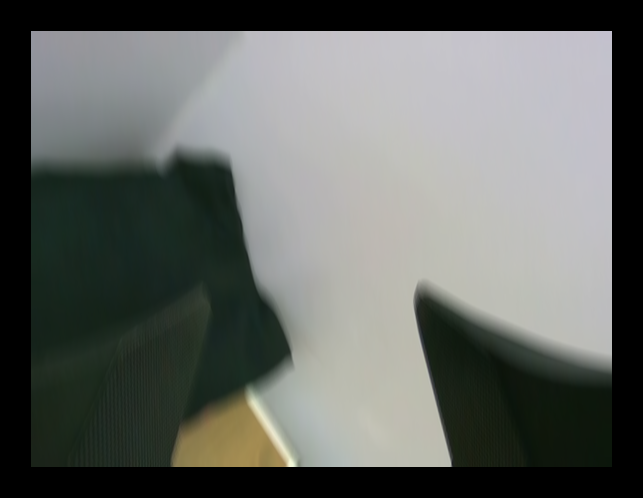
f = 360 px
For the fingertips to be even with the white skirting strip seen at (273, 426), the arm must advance 2.3 cm.
